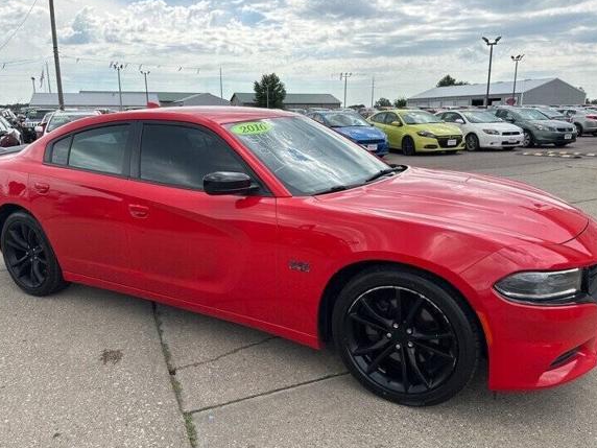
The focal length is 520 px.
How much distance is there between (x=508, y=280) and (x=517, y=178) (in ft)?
29.8

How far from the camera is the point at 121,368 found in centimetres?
315

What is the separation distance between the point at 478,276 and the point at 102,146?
9.13 ft

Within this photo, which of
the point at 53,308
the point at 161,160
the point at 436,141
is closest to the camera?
the point at 161,160

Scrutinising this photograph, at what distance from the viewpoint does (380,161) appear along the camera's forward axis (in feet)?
12.9

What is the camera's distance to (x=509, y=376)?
7.99 ft

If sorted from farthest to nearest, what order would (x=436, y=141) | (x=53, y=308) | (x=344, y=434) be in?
(x=436, y=141)
(x=53, y=308)
(x=344, y=434)

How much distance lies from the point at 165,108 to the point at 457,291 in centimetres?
248

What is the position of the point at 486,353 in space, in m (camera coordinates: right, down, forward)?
(0.92, 0.63, 2.53)

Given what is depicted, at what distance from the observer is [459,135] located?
16.4 metres

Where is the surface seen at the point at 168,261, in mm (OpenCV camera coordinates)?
(-839, 242, 3338)

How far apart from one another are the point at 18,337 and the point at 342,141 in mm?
2692

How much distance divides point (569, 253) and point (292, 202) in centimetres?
139

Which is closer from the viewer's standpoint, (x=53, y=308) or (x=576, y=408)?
(x=576, y=408)

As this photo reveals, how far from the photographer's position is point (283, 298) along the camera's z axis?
9.63 ft

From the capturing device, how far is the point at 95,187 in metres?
3.62

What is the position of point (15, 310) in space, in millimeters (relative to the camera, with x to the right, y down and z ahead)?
(-2225, 680, 4046)

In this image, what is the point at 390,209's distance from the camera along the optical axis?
2705mm

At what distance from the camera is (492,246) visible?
236 cm

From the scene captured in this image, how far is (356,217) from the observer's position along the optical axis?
105 inches

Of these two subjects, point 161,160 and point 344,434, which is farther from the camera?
point 161,160

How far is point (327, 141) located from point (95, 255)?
6.14 ft

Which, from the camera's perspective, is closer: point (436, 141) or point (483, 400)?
point (483, 400)
